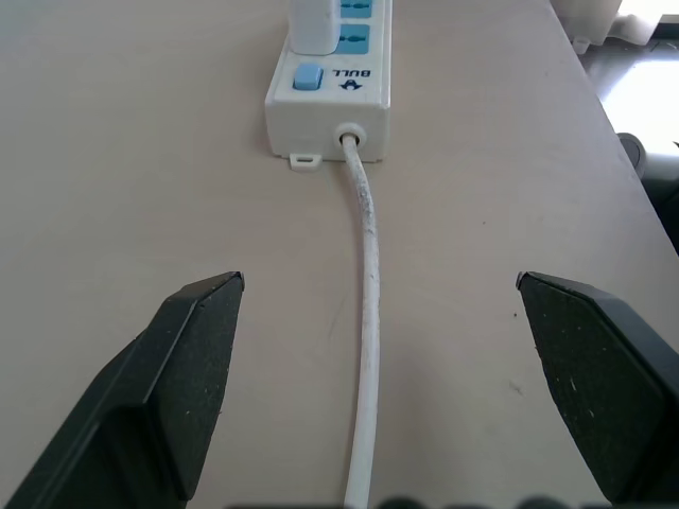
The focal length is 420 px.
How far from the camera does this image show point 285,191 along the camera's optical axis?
203 millimetres

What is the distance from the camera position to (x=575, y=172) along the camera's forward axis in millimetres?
208

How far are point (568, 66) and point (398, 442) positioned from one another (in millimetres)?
263

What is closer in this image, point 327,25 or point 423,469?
point 423,469

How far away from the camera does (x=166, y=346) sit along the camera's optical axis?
65 mm

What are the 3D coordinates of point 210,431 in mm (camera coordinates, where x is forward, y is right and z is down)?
(79, -24, 33)

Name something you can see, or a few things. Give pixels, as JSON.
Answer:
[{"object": "thin white cord", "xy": [369, 318]}]

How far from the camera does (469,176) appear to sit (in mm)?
207

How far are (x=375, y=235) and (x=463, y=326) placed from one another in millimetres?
49

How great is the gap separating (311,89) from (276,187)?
48 mm

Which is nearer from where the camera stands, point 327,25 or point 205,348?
point 205,348

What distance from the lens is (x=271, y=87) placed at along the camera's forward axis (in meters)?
0.199

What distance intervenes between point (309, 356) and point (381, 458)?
4.1cm

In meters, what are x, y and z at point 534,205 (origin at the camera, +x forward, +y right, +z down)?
(0.194, 0.091, -0.024)

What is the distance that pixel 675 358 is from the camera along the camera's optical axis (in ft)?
0.205

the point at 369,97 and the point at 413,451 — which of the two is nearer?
the point at 413,451

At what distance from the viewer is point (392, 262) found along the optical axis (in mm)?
170

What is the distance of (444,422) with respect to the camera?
130mm
